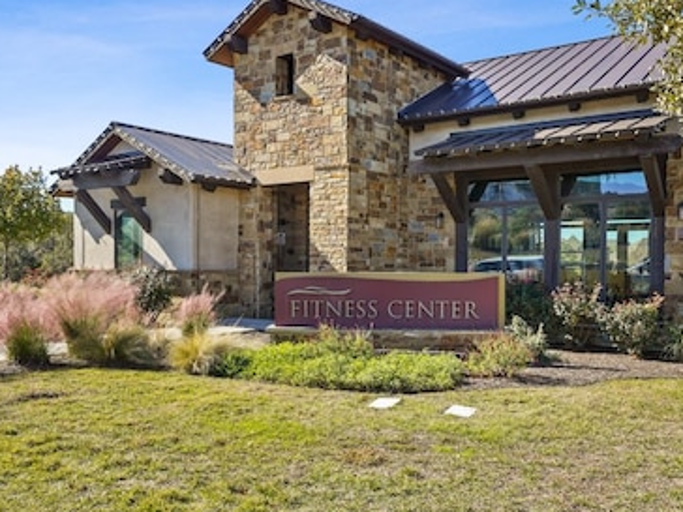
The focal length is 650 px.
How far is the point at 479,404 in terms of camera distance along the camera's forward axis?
6974mm

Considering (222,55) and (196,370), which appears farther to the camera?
(222,55)

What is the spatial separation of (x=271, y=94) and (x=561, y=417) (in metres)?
11.1

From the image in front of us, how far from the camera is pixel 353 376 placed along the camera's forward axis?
806cm

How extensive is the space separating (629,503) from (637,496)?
7.0 inches

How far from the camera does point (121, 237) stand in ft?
55.2

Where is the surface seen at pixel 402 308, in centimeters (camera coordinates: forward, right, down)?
(1041, 98, 85)

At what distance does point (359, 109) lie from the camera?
14.0 m

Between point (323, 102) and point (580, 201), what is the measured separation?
5738 millimetres

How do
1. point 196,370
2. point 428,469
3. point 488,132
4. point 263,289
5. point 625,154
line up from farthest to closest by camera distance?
point 263,289 > point 488,132 > point 625,154 > point 196,370 > point 428,469

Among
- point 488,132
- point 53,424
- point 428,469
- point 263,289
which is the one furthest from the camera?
point 263,289

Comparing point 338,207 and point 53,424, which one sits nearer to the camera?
point 53,424

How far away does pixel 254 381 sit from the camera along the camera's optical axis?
8.32 m

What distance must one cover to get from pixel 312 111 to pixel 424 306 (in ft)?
20.0

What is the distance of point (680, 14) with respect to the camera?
5.73 m

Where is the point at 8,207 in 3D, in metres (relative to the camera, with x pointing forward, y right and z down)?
(22.33, -11.54, -1.68)

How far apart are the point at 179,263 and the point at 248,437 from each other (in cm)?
1012

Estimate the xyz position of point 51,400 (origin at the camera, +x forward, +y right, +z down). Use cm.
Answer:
(703, -319, 159)

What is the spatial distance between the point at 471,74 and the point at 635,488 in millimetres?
13371

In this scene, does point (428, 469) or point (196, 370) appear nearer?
point (428, 469)

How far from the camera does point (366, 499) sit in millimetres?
4222

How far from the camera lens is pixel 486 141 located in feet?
41.5

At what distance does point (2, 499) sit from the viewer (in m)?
4.16
